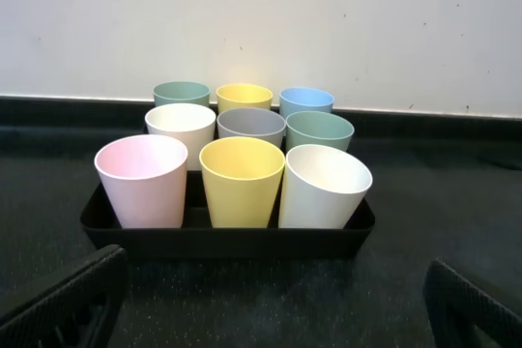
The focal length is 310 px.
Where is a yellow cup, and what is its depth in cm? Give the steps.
Position in the image: (242, 160)
Edge pixels: (242, 137), (242, 226)
Size in the image = 226 - 137 = 89 px
Actual size ≈ 8.4 cm
Depth = focal length * actual size / size in the image = 310 * 8.4 / 89 = 29.3 cm
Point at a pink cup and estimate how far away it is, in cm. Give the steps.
Position in the image: (141, 162)
Edge pixels: (141, 135), (141, 227)
Size in the image = 227 - 135 = 92 px
Actual size ≈ 8.4 cm
Depth = focal length * actual size / size in the image = 310 * 8.4 / 92 = 28.3 cm
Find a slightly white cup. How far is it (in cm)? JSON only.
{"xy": [328, 177], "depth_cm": 30.5}
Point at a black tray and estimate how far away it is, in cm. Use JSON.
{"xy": [196, 241], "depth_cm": 26.6}
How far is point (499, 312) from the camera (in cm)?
6.6
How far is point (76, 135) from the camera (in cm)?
47.4
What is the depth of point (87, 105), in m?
0.475
